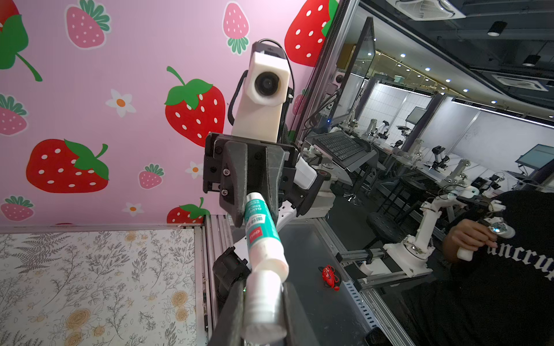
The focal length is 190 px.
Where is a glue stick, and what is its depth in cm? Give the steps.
Position in the image: (266, 251)
Edges: (247, 243), (278, 234)
Size in the image = √((278 - 247)² + (243 - 234)²) = 32 px
Real size ≈ 1.8 cm
Depth = focal length · real size / size in the image = 190 · 1.8 / 32 = 10.7 cm
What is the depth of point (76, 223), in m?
0.620
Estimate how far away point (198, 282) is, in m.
0.551
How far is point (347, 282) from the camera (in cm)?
69.0
